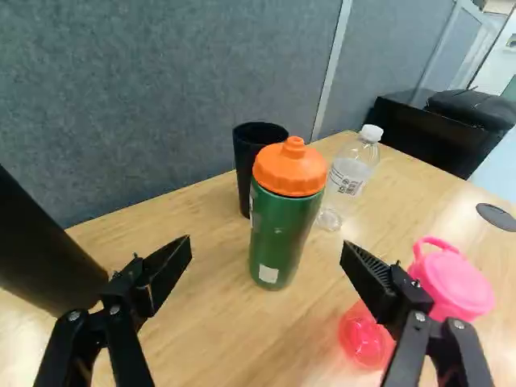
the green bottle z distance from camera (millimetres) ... 187
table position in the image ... (218, 322)
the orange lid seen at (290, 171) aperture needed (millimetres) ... 66
